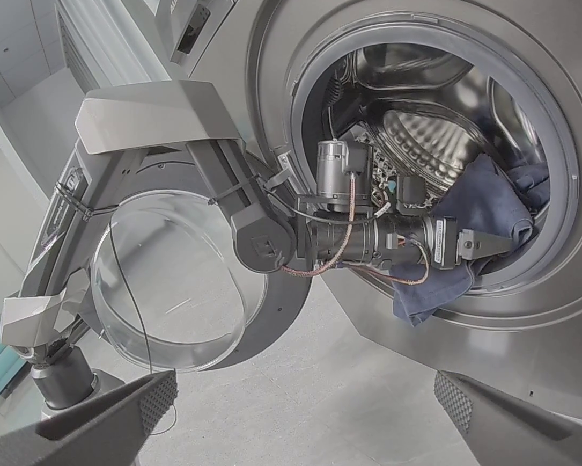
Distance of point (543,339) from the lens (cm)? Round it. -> About 25 centimeters
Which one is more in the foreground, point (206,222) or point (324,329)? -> Point (206,222)
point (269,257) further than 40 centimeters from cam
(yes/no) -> No
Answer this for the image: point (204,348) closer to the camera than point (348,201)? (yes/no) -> No
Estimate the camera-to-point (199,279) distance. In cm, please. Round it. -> About 44 centimeters
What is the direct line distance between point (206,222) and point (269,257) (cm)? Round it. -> About 18 centimeters
